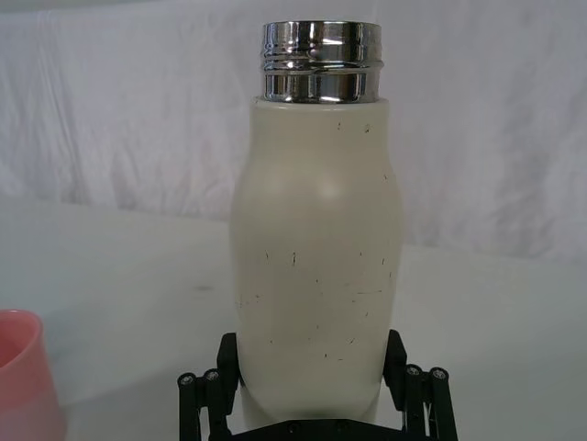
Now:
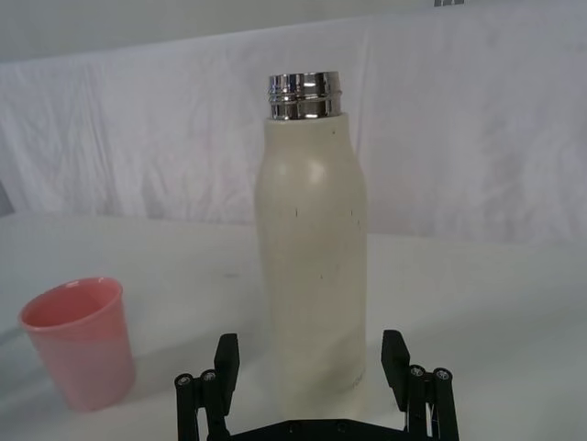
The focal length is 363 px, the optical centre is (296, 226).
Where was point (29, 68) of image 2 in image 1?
out of view
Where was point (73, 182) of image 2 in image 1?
[34, 161]
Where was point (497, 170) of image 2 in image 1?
[518, 175]
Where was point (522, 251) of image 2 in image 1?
[543, 272]
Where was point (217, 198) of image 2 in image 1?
[196, 189]
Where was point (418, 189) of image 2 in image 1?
[425, 192]
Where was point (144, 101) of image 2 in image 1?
[114, 72]
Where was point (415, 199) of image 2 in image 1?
[420, 203]
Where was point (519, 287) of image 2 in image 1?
[546, 321]
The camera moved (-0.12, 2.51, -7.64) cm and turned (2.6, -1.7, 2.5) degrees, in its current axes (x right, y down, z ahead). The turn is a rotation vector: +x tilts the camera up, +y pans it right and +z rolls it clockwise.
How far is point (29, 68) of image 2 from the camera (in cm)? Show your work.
Match in image 1: out of view, so can't triangulate
Estimated depth ~ 73.0 cm
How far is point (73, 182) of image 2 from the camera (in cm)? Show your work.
Match in image 1: (34, 161)
Lens distortion: small
Without the rotation = (34, 161) rotated by (-2.6, 1.7, -2.5) degrees = (49, 190)
Shift in x = 49 - 73 = -24 px
Pixels from centre = 49 - 296 = -247 px
Depth = (focal length * move right - pixels from centre * move ahead) / shift = (363 * (-0.12) - (-247) * (-7.64)) / (-24) = (-43.56 - 1887.08) / (-24) = -1930.64 / (-24) = 80.4 cm
